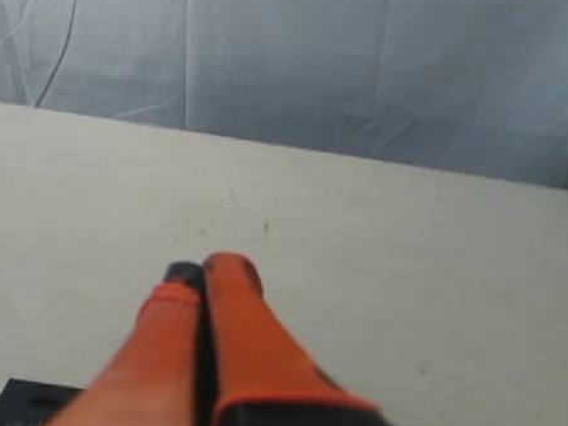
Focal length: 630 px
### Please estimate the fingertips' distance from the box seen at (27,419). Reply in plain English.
The fingertips are 0.267 m from the box seen at (27,419).

